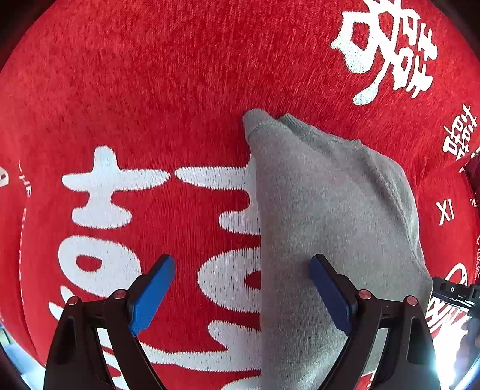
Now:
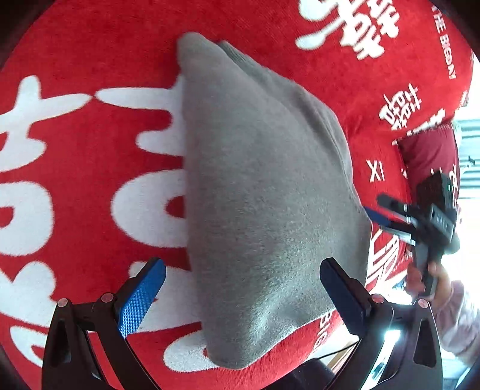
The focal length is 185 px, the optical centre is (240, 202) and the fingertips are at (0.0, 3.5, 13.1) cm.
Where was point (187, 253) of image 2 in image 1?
[259, 317]
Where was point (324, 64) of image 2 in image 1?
[383, 115]
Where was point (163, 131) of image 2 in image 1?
[242, 211]
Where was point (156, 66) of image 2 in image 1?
[226, 145]
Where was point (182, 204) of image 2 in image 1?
[260, 277]
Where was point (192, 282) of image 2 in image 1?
[261, 340]
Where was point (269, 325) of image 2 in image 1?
[317, 379]
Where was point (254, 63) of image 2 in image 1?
[317, 131]
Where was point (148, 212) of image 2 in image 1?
[229, 283]
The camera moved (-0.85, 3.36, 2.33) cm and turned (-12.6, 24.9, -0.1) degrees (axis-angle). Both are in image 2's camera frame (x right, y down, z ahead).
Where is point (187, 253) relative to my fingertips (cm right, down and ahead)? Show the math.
In image 1: (259, 317)
Lens distortion: too large to triangulate
Depth ≈ 14.2 cm
Right of the camera ≈ -4.4 cm
Down from the camera ≈ 4.2 cm
Offset = (right, down, depth) - fingertips = (-4.4, 4.2, 14.2) - (0.0, 3.5, 13.1) = (-4.4, 0.7, 1.1) cm
Between the fingers? maybe
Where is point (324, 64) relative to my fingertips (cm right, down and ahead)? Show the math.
In image 1: (383, 115)
Lens distortion: too large to triangulate
Depth ≈ 18.7 cm
Right of the camera ≈ 11.9 cm
Down from the camera ≈ -19.5 cm
Offset = (right, down, depth) - fingertips = (11.9, -19.5, 18.7) - (0.0, 3.5, 13.1) = (11.9, -23.0, 5.6) cm
Between the fingers? no
